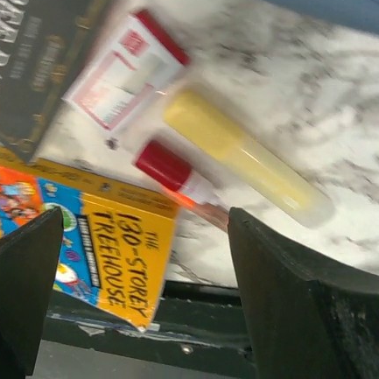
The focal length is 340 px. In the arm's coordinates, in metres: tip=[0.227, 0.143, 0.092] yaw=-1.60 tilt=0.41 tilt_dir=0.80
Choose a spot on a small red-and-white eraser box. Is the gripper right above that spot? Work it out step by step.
Small red-and-white eraser box: pixel (124, 68)
Where the gripper would land: (187, 133)
Error right in the image ~ -0.031 m
Error up in the image ~ 0.042 m
Image right, in the arm's axes = (cos(yaw), sin(yaw)) = (cos(-1.60), sin(-1.60)) = (-0.029, -1.000)
Image up, in the arm's axes = (-sin(yaw), cos(yaw)) = (1.000, -0.029)
Move = error right * image right + error up * image up = -0.031 * (-0.029, -1.000) + 0.042 * (1.000, -0.029) = (0.043, 0.030) m
Goal = tip + move = (0.227, 0.143) + (0.043, 0.030) = (0.270, 0.173) m
Distance to move = sqrt(0.043**2 + 0.030**2) = 0.052 m
Lined up (within 0.02 m)? 0.052 >= 0.02, so no
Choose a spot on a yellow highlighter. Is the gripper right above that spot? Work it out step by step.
Yellow highlighter: pixel (243, 160)
Where the gripper would land: (187, 133)
Error right in the image ~ 0.036 m
Error up in the image ~ -0.005 m
Image right, in the arm's axes = (cos(yaw), sin(yaw)) = (cos(-1.60), sin(-1.60)) = (-0.029, -1.000)
Image up, in the arm's axes = (-sin(yaw), cos(yaw)) = (1.000, -0.029)
Move = error right * image right + error up * image up = 0.036 * (-0.029, -1.000) + (-0.005) * (1.000, -0.029) = (-0.006, -0.036) m
Goal = tip + move = (0.227, 0.143) + (-0.006, -0.036) = (0.221, 0.107) m
Distance to move = sqrt((-0.006)**2 + (-0.036)**2) = 0.036 m
Lined up (within 0.02 m)? 0.036 >= 0.02, so no
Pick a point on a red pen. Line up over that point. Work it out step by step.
Red pen: pixel (172, 171)
Where the gripper would land: (187, 133)
Error right in the image ~ -0.004 m
Error up in the image ~ -0.019 m
Image right, in the arm's axes = (cos(yaw), sin(yaw)) = (cos(-1.60), sin(-1.60)) = (-0.029, -1.000)
Image up, in the arm's axes = (-sin(yaw), cos(yaw)) = (1.000, -0.029)
Move = error right * image right + error up * image up = -0.004 * (-0.029, -1.000) + (-0.019) * (1.000, -0.029) = (-0.019, 0.005) m
Goal = tip + move = (0.227, 0.143) + (-0.019, 0.005) = (0.208, 0.148) m
Distance to move = sqrt((-0.019)**2 + 0.005**2) = 0.01965 m
Lined up to begin with (within 0.02 m)? 0.01965 < 0.02, so yes
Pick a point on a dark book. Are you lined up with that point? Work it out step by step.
Dark book: pixel (6, 37)
Where the gripper would land: (187, 133)
Error right in the image ~ -0.105 m
Error up in the image ~ 0.054 m
Image right, in the arm's axes = (cos(yaw), sin(yaw)) = (cos(-1.60), sin(-1.60)) = (-0.029, -1.000)
Image up, in the arm's axes = (-sin(yaw), cos(yaw)) = (1.000, -0.029)
Move = error right * image right + error up * image up = -0.105 * (-0.029, -1.000) + 0.054 * (1.000, -0.029) = (0.057, 0.103) m
Goal = tip + move = (0.227, 0.143) + (0.057, 0.103) = (0.284, 0.246) m
Distance to move = sqrt(0.057**2 + 0.103**2) = 0.118 m
Lined up (within 0.02 m)? 0.118 >= 0.02, so no
